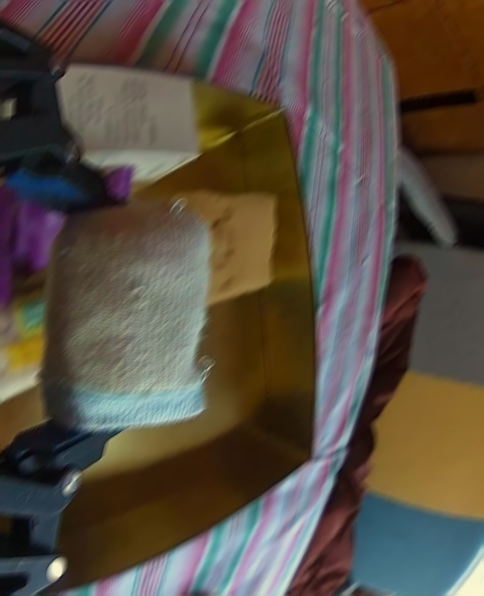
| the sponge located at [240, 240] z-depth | 19.2 cm. |
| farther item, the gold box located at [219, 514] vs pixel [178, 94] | The gold box located at [219, 514]. |
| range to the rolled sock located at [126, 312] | 8.3 cm. |
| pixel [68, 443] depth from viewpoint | 7.2 cm. |
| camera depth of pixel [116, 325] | 8.2 cm. |
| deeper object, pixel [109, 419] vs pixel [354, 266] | Pixel [354, 266]. |
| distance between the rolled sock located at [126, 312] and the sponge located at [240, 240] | 12.0 cm. |
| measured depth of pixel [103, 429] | 8.1 cm. |
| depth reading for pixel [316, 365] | 21.9 cm. |
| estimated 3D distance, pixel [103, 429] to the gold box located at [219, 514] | 14.5 cm. |
